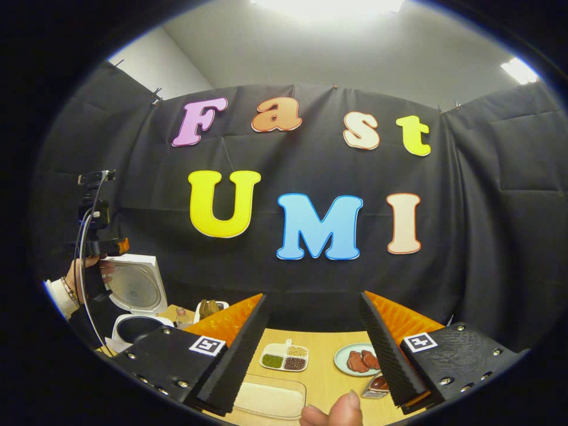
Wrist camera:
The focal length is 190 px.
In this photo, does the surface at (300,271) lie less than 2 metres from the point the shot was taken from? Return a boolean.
true

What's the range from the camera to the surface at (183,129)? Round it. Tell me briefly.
Somewhere near 0.75 metres.

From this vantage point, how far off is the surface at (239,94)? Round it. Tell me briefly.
Around 0.76 metres.

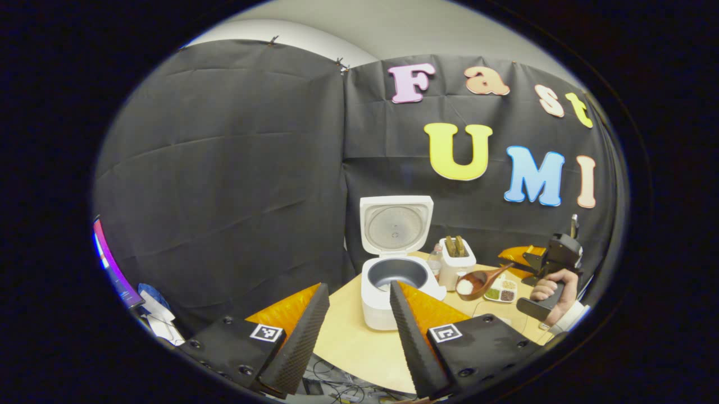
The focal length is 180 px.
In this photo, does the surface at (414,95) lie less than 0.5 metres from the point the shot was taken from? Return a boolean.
false

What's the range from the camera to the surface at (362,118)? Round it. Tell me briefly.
Somewhere near 1.14 metres.

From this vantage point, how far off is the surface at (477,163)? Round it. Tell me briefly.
Around 0.78 metres.

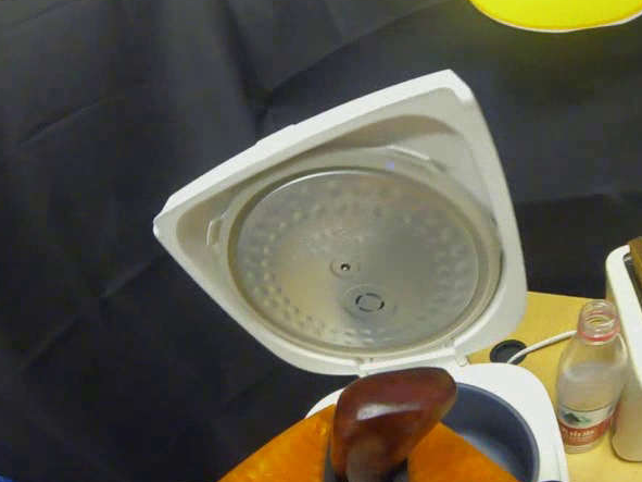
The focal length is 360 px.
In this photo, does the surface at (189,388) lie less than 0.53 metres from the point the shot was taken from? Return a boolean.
false

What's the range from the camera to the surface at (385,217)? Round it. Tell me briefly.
Somewhere near 0.21 metres.

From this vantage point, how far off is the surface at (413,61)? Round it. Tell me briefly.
Around 0.58 metres.

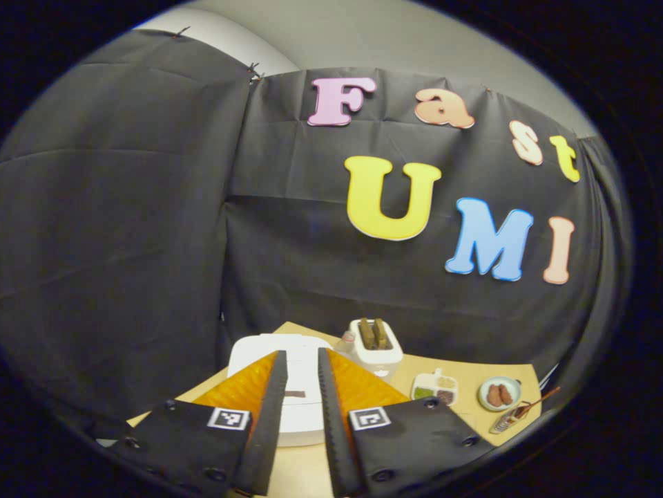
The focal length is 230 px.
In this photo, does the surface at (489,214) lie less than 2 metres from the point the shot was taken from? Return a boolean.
true

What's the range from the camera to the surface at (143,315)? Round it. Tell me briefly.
Somewhere near 0.58 metres.

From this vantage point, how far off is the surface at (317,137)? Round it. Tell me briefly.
Around 0.89 metres.

